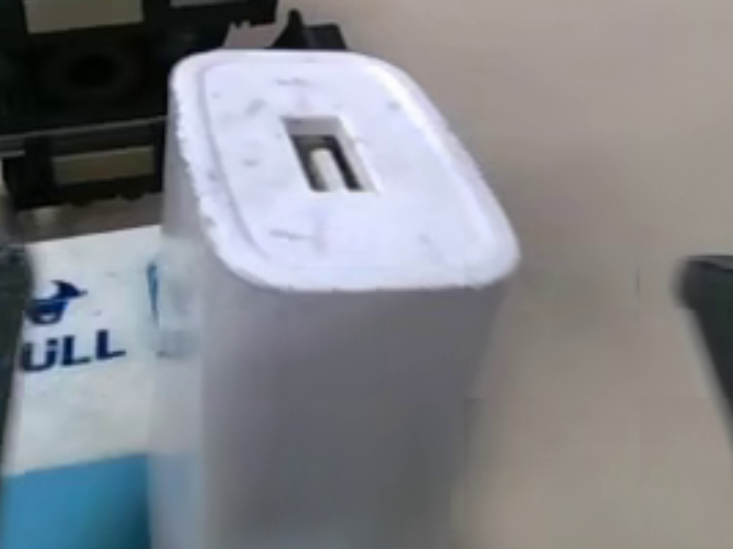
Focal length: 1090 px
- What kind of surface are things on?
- A plain beige surface
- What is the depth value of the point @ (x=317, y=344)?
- 3.2 in.
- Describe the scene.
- A white, rounded block-like object with a rectangular slot in its top stands in the middle of a slightly blurry view. Behind it on the left are a black object with openings and a white and blue item with dark blue printing. The background is plain beige, and dark gripper parts show at the left and right edges.
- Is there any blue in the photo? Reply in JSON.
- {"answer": "yes"}
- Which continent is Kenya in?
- Kenya is in Africa.
